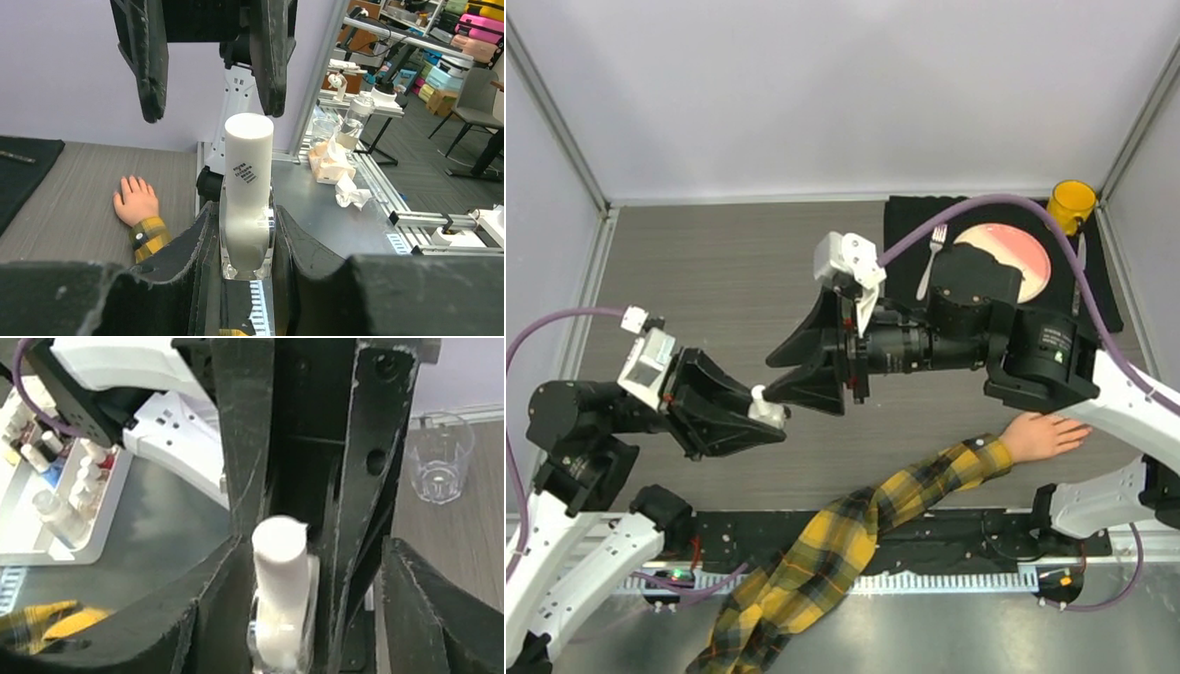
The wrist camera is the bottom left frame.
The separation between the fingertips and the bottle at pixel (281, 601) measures 0.027 m.
